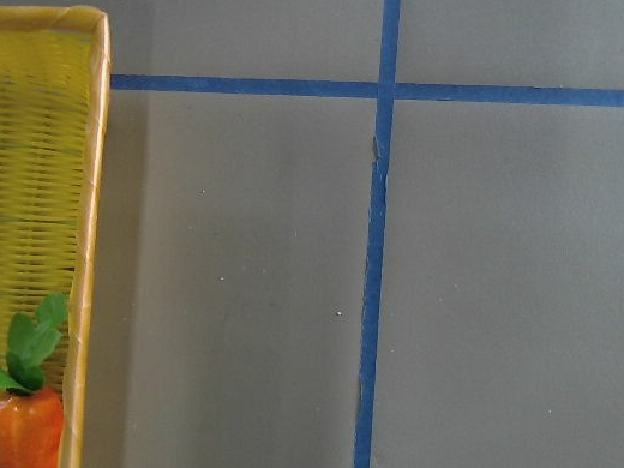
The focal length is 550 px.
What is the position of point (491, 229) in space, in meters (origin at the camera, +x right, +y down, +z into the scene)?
(0.110, -0.003, 0.338)

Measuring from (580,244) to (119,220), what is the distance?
290 mm

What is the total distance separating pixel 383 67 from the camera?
34.6cm

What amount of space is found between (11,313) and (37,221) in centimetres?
6.2

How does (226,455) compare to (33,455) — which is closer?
(33,455)

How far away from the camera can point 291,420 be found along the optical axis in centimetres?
35.4

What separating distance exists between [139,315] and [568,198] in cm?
27.9

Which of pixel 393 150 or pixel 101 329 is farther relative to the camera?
pixel 101 329

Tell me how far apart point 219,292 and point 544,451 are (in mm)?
221

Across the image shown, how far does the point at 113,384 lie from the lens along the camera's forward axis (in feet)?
1.206

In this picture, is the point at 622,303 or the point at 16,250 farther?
the point at 16,250

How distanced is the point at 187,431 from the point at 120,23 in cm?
27.1

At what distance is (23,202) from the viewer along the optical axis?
366 millimetres

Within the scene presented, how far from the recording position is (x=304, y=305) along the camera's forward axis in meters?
0.353

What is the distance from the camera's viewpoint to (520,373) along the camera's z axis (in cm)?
33.7

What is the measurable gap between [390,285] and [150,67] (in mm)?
211

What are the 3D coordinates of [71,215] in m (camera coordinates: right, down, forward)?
(-0.157, -0.012, 0.366)

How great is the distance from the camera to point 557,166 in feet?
1.092

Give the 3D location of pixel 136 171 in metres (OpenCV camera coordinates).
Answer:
(-0.115, -0.041, 0.365)

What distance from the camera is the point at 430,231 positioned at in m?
0.343

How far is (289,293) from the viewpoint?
354 millimetres
